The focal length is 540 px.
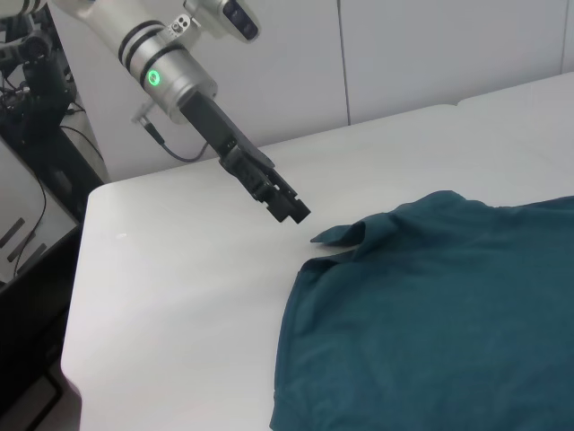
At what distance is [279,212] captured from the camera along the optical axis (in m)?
0.448

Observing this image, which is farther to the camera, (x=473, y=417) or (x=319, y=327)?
(x=319, y=327)

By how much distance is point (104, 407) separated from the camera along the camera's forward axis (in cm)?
45.8

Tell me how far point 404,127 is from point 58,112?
1112mm

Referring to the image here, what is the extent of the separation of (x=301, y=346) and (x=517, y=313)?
0.188 meters

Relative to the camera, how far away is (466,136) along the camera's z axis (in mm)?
777

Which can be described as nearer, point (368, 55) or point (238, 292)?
point (238, 292)

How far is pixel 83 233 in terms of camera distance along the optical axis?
71.3 cm

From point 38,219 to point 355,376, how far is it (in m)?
1.477

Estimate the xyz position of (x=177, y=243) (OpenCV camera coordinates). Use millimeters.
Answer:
(-139, 32, 656)

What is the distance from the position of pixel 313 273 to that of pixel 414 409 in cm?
18.3

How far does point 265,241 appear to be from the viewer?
0.630 m

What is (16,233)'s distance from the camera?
166.9cm

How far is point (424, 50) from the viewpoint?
84.3 centimetres

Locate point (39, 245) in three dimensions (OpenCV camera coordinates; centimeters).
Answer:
(-77.9, 8.8, 169.2)

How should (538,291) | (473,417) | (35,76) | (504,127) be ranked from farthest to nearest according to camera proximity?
(35,76) > (504,127) > (538,291) > (473,417)

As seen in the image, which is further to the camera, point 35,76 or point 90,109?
point 35,76

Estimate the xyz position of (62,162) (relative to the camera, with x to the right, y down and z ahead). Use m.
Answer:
(-0.701, -0.164, 1.669)

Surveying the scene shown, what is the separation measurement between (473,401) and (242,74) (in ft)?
1.860

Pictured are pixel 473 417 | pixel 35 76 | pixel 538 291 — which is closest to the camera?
pixel 473 417

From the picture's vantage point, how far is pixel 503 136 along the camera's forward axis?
0.759 m

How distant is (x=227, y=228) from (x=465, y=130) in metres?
0.382

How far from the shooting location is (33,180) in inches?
63.27
